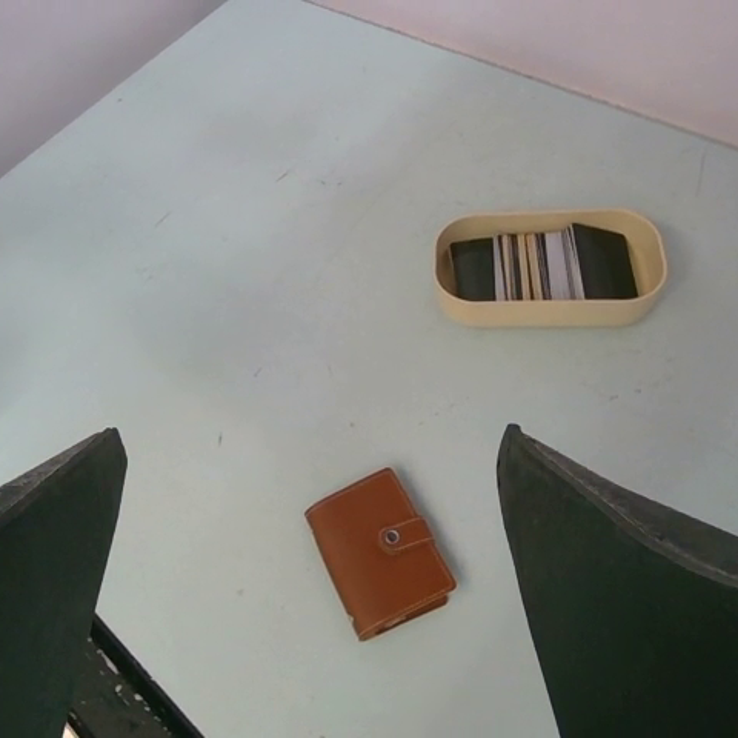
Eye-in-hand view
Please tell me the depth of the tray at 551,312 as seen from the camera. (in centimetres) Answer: around 55.3 cm
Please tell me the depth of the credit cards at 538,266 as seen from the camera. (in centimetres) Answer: around 57.6 cm
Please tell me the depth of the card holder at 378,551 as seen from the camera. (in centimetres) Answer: around 48.5 cm
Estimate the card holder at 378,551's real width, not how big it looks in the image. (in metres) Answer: around 0.080 m
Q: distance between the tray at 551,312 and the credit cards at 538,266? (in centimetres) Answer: around 4.8 cm
